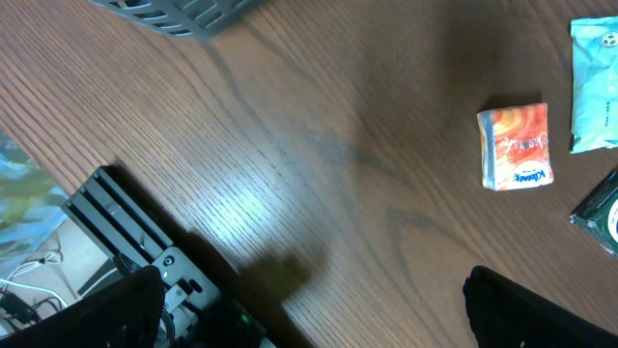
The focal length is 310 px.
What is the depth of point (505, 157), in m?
0.27
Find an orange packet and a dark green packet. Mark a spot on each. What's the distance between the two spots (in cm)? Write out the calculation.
Orange packet: pixel (514, 126), depth ≈ 26.9 cm
Dark green packet: pixel (595, 213), depth ≈ 28.7 cm
Gap across the image ≈ 11.7 cm
Depth gap = 28.7 - 26.9 = 1.8 cm
Distance = √(gap across the image² + depth gap²) = √(11.7² + 1.8²) = 11.8 cm
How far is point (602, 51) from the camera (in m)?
0.27
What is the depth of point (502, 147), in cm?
27.3
